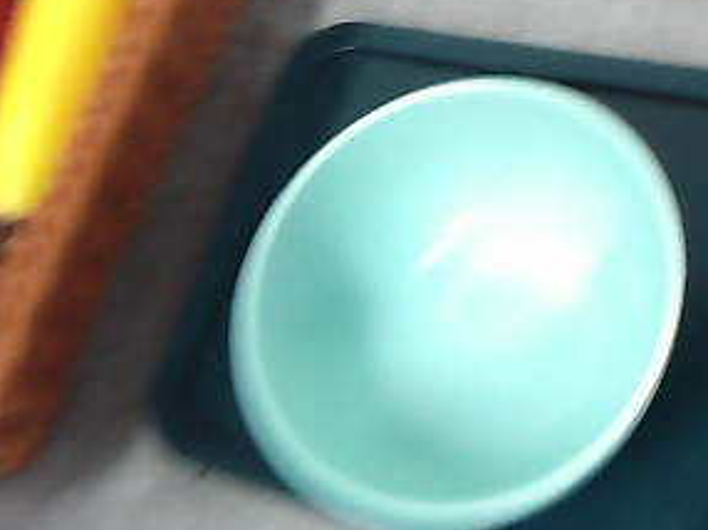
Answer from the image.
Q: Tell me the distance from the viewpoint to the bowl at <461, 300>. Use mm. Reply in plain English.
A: Maybe 341 millimeters.
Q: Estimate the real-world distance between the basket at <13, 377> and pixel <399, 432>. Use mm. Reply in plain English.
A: Close to 118 millimeters.
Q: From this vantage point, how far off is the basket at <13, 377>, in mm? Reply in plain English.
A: Depth: 343 millimeters.
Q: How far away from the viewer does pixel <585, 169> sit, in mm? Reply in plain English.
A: 308 millimeters, roughly.
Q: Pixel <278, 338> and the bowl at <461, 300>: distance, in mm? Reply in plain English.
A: The distance is about 63 millimeters.
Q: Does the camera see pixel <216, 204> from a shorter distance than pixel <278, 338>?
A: nope
